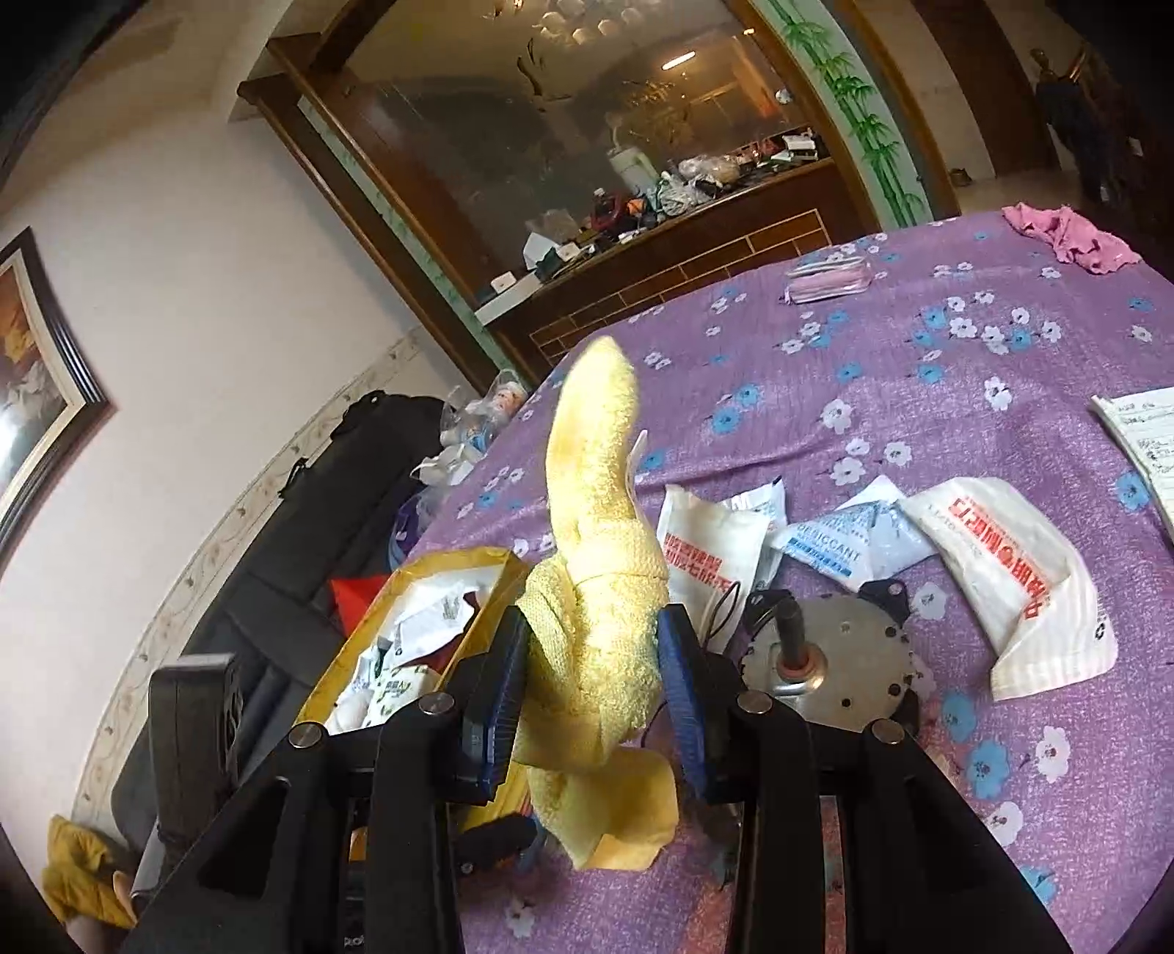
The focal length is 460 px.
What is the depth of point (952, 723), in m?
0.117
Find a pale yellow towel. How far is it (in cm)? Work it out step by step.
Pixel: (599, 588)
Edges: (517, 607), (668, 601)
Size in the image = sqrt((668 - 517)^2 + (607 - 601)^2) = 151 px
Real size ≈ 4.1 cm
Distance = focal length * real size / size in the image = 460 * 4.1 / 151 = 12.5 cm
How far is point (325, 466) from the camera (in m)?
1.255
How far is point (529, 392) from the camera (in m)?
1.295
